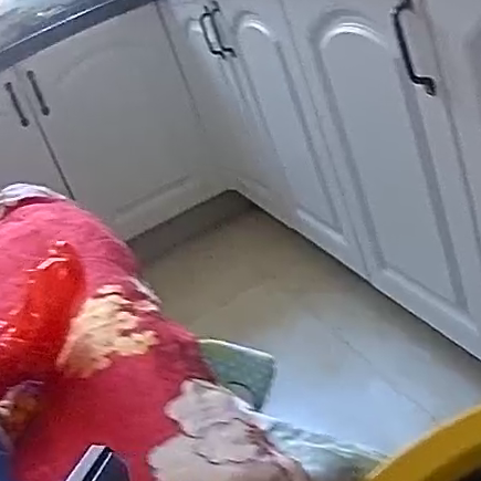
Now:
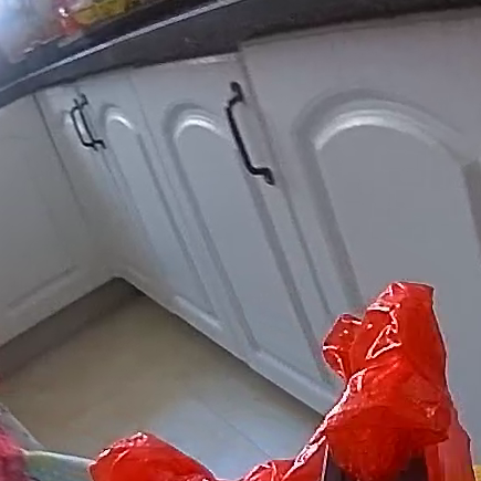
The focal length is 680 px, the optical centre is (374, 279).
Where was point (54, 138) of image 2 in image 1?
[176, 47]
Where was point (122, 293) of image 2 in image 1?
[236, 205]
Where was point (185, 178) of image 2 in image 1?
[328, 87]
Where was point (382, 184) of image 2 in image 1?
out of view
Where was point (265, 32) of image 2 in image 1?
out of view
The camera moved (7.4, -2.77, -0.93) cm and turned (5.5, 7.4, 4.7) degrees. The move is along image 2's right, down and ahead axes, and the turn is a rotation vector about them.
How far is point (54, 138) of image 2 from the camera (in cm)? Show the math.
Same point in image 1: (176, 47)
Lens distortion: too large to triangulate
Estimated depth ≈ 167.6 cm
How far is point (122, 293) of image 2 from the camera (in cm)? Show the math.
Same point in image 1: (236, 205)
Lens distortion: too large to triangulate
Estimated depth ≈ 192.1 cm
